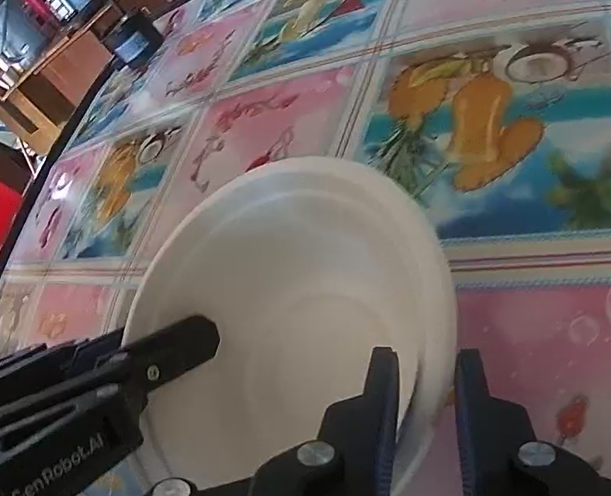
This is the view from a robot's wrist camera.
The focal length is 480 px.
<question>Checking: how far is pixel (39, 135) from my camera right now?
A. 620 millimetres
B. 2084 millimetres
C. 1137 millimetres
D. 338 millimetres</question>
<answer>B.</answer>
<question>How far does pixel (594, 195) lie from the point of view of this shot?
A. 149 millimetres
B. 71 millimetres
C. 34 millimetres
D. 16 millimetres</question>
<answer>A.</answer>
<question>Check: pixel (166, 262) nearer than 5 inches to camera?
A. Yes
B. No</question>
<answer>B.</answer>
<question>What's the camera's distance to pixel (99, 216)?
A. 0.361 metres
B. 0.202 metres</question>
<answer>A.</answer>
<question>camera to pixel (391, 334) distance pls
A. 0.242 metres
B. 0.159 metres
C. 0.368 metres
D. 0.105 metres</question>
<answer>B.</answer>
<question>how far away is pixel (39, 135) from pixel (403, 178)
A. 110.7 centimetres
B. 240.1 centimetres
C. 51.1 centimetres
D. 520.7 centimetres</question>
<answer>B.</answer>
